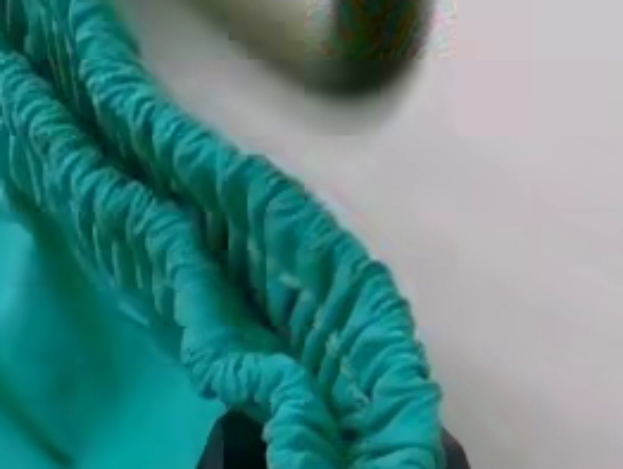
the depth at point (343,272) in cm? A rough figure will do. -> 8cm
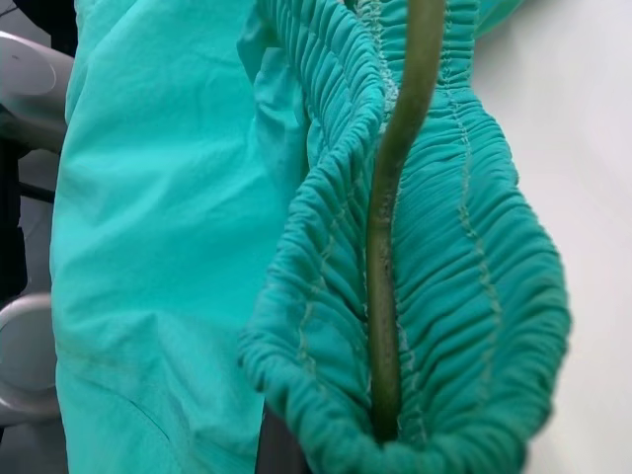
the depth at point (300,335) in cm? A rough figure will do. -> 7cm
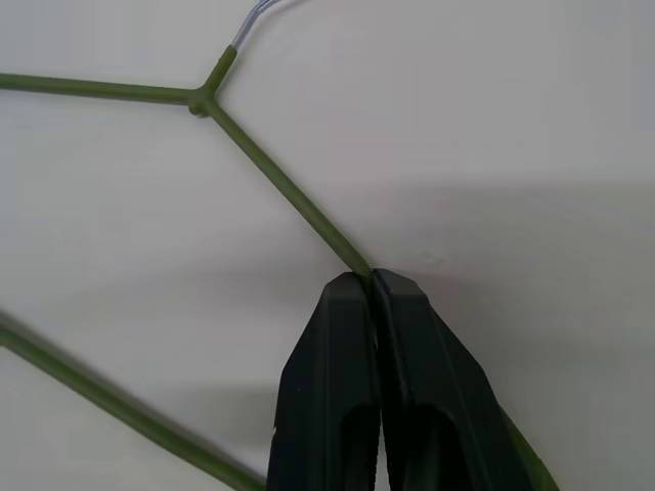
the depth at point (354,218) in cm? A rough figure will do. -> 10cm
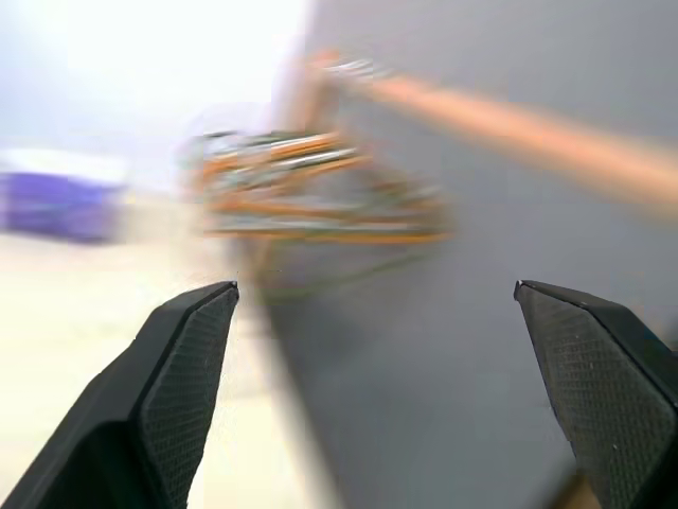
the depth at point (564,414) in cm? A rough figure will do. -> 8cm
